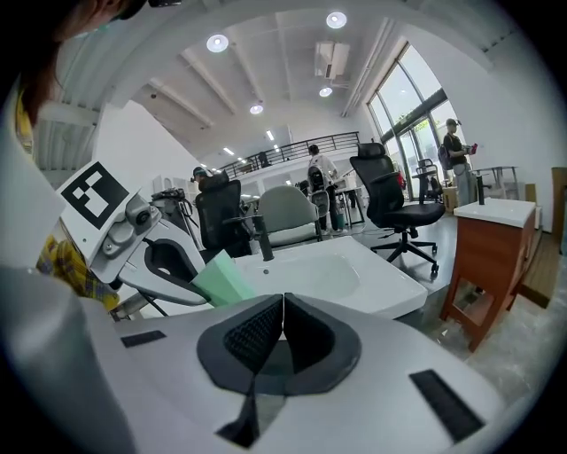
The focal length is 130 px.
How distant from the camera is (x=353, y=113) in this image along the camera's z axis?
4.75 meters

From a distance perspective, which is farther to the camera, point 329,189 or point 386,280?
point 329,189

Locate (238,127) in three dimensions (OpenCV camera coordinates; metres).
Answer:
(-2.034, -4.480, 4.983)

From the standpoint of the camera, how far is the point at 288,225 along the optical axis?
884 millimetres

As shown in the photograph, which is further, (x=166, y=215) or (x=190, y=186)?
(x=190, y=186)

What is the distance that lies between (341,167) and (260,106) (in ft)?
14.53

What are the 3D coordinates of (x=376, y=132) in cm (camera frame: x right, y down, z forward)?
(375.6, -385.7, 410.3)

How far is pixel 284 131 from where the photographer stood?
5.36m

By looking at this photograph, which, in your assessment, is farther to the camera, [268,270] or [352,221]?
[352,221]

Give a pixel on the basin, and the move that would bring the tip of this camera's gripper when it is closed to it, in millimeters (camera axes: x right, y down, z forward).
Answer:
(330, 271), offset (126, 62, 223)

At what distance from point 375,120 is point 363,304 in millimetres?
6849

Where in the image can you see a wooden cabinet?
(492,256)

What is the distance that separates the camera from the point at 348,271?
29.9 cm

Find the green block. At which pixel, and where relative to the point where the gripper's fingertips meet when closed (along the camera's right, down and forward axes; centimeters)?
[228,277], offset (-6.1, 0.7, 4.3)

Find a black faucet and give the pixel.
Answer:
(265, 239)

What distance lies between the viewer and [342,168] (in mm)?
5537

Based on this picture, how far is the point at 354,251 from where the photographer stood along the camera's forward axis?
15.53 inches

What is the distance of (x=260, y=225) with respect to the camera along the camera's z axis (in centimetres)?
50.3

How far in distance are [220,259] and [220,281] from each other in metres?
0.03

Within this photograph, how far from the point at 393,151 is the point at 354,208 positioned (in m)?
3.49

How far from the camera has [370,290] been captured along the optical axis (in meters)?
0.21
